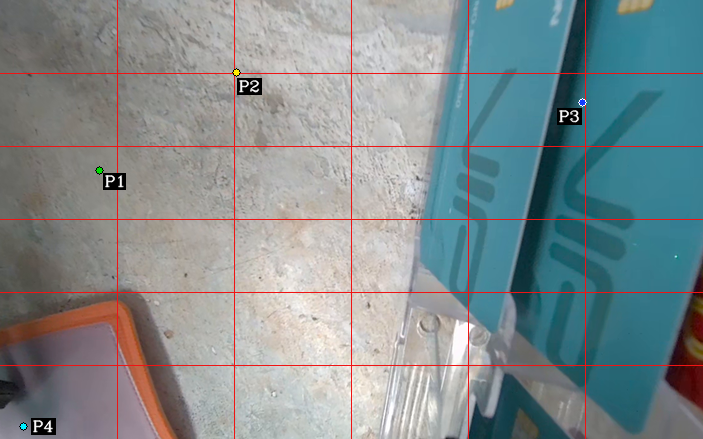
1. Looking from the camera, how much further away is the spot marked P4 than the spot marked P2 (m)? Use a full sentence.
Taking the spot marked P2 as the reference, the spot marked P4 is farther away by 0.051 m.
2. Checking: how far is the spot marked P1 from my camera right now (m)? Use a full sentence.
Measured from the camera, the spot marked P1 is 0.177 m away.
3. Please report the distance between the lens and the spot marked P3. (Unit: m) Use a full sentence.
Along the camera's viewing axis, the spot marked P3 is 0.084 m out.
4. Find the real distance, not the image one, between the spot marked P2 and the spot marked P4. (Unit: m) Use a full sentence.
Between the spot marked P2 and the spot marked P4, the distance is 0.168 m.
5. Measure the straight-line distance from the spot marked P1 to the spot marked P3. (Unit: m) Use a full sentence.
The direct distance between the spot marked P1 and the spot marked P3 works out to 0.168 m.
